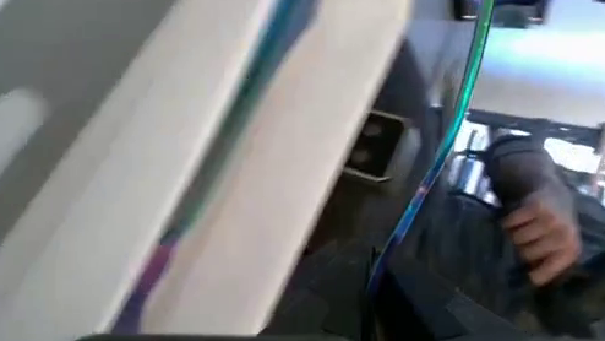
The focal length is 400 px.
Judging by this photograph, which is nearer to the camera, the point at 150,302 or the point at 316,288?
the point at 316,288

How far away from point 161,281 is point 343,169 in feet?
0.376

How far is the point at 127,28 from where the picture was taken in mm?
137

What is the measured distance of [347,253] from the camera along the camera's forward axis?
0.290ft

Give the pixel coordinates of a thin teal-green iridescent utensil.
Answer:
(457, 119)

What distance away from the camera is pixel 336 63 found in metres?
0.200

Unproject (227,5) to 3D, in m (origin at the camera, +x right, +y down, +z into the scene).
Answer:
(-0.030, -0.066, 0.164)

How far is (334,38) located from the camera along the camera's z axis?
8.08 inches

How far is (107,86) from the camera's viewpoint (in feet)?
0.442

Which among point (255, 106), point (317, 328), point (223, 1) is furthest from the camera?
point (255, 106)

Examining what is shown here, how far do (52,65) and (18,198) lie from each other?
0.132 feet

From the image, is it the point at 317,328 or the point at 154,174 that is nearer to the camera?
the point at 317,328

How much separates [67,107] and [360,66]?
12.5 cm

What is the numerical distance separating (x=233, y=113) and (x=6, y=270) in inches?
4.00

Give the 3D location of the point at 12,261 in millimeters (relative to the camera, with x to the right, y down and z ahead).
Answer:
(-88, 28, 122)

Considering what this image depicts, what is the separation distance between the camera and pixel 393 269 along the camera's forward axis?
0.079 metres

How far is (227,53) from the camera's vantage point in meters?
0.164

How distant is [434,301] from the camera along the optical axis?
0.213 ft
